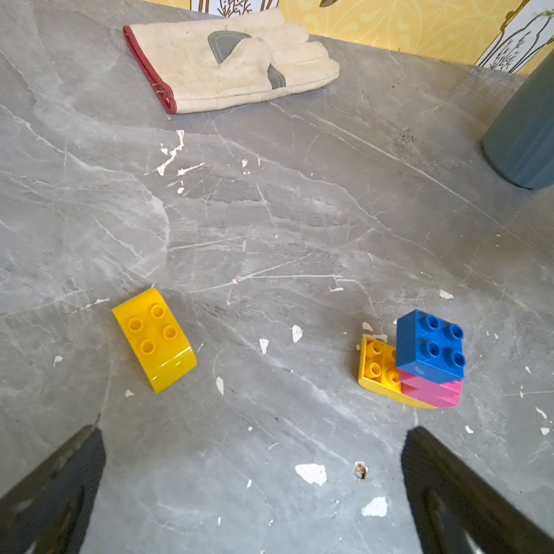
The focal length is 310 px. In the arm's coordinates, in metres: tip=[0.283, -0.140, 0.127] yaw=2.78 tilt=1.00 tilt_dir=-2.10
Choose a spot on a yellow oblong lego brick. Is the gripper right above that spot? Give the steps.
Yellow oblong lego brick: at (158, 341)
Where the gripper would land: (199, 448)
Offset right in the picture ≈ -0.034 m
Offset up in the picture ≈ 0.058 m
Picture right, in the arm's axes = (cos(yaw), sin(yaw)) = (cos(2.78), sin(2.78)) = (-0.935, 0.354)
Picture up, in the arm's axes = (-sin(yaw), cos(yaw)) = (-0.354, -0.935)
Move = offset right * picture right + offset up * picture up = -0.034 * (-0.935, 0.354) + 0.058 * (-0.354, -0.935) = (0.011, -0.066) m
Target = tip + move = (0.283, -0.140) + (0.011, -0.066) = (0.294, -0.206) m
Length of the move = sqrt(0.011^2 + (-0.066)^2) = 0.067 m
Lined up (within 0.02 m)? 0.067 >= 0.02, so no
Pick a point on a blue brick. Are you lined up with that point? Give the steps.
Blue brick: at (429, 337)
Where the gripper would land: (199, 448)
Offset right in the picture ≈ 0.134 m
Offset up in the picture ≈ 0.058 m
Picture right, in the arm's axes = (cos(yaw), sin(yaw)) = (cos(2.78), sin(2.78)) = (-0.935, 0.354)
Picture up, in the arm's axes = (-sin(yaw), cos(yaw)) = (-0.354, -0.935)
Move = offset right * picture right + offset up * picture up = 0.134 * (-0.935, 0.354) + 0.058 * (-0.354, -0.935) = (-0.146, -0.007) m
Target = tip + move = (0.283, -0.140) + (-0.146, -0.007) = (0.137, -0.147) m
Length of the move = sqrt((-0.146)^2 + (-0.007)^2) = 0.146 m
Lined up (within 0.02 m)? 0.146 >= 0.02, so no
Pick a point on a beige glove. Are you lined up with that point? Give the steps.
Beige glove: at (213, 64)
Where the gripper would land: (199, 448)
Offset right in the picture ≈ -0.012 m, ignoring height (the point only appears right of the landing spot because of the viewpoint)
Offset up in the picture ≈ 0.366 m
Picture right, in the arm's axes = (cos(yaw), sin(yaw)) = (cos(2.78), sin(2.78)) = (-0.935, 0.354)
Picture up, in the arm's axes = (-sin(yaw), cos(yaw)) = (-0.354, -0.935)
Move = offset right * picture right + offset up * picture up = -0.012 * (-0.935, 0.354) + 0.366 * (-0.354, -0.935) = (-0.118, -0.346) m
Target = tip + move = (0.283, -0.140) + (-0.118, -0.346) = (0.165, -0.486) m
Length of the move = sqrt((-0.118)^2 + (-0.346)^2) = 0.366 m
Lined up (within 0.02 m)? 0.366 >= 0.02, so no
